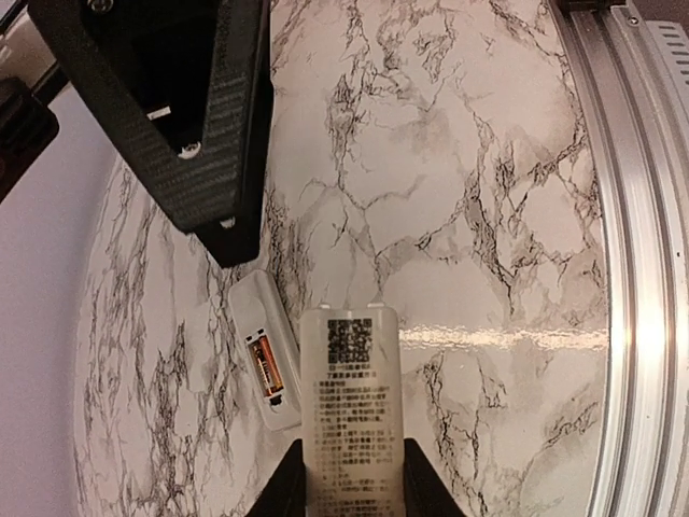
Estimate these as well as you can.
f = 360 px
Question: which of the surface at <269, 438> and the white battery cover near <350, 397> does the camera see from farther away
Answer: surface at <269, 438>

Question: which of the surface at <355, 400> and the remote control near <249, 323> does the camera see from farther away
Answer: remote control near <249, 323>

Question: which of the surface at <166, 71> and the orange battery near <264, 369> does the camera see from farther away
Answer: orange battery near <264, 369>

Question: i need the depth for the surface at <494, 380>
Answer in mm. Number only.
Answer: 213

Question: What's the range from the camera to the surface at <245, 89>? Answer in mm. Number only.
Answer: 71

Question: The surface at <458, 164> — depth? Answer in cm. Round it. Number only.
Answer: 26

